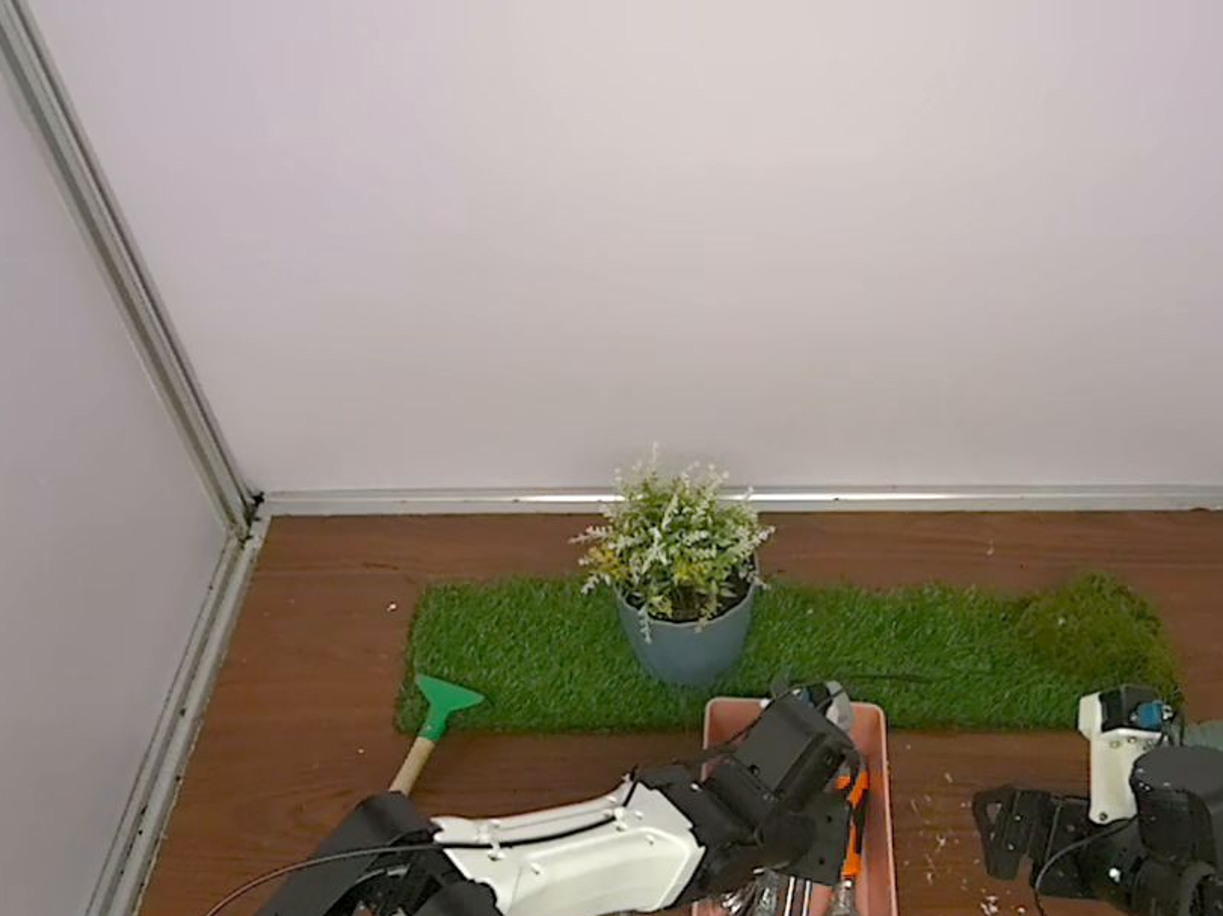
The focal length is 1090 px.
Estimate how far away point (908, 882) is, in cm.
95.0
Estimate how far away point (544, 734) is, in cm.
103.7
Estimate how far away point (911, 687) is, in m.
1.052
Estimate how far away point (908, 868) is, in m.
0.951
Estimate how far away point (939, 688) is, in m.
1.050
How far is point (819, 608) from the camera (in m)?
1.118
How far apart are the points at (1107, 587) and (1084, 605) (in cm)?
4.3
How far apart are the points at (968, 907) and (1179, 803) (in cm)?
35.7
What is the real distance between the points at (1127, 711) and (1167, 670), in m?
0.354
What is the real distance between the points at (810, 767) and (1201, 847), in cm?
23.7
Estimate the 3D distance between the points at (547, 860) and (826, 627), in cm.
59.7
